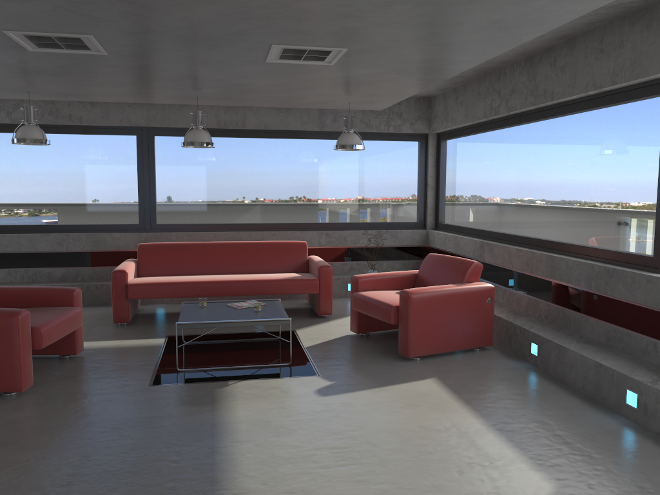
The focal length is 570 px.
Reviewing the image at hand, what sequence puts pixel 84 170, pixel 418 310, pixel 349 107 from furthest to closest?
pixel 84 170 → pixel 349 107 → pixel 418 310

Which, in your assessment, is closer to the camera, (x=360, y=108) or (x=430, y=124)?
(x=360, y=108)

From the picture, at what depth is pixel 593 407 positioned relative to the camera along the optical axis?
4256 mm

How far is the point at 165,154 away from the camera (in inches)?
324

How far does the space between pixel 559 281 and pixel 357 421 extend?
8.84 ft

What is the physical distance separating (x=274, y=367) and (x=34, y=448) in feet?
6.90

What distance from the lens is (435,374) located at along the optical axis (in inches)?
196

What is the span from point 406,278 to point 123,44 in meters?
3.72

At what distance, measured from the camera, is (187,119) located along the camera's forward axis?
8.10 metres

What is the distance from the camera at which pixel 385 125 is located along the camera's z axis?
865 cm

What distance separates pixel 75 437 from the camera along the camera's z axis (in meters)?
3.69

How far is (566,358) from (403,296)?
1473mm

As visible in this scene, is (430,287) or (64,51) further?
(430,287)

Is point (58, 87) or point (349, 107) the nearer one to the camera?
point (58, 87)

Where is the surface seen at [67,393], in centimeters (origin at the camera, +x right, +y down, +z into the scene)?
(-205, 114, 448)

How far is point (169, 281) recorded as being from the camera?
6.66 m

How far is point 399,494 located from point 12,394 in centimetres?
316

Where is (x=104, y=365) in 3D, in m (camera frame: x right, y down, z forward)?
(-2.05, 1.07, 5.18)

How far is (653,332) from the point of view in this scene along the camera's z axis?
433cm

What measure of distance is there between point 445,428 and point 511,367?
1597mm

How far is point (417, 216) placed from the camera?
29.7 feet

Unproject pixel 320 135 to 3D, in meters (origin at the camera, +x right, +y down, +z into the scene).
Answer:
(-0.15, -1.68, 8.57)

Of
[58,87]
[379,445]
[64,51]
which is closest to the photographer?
[379,445]
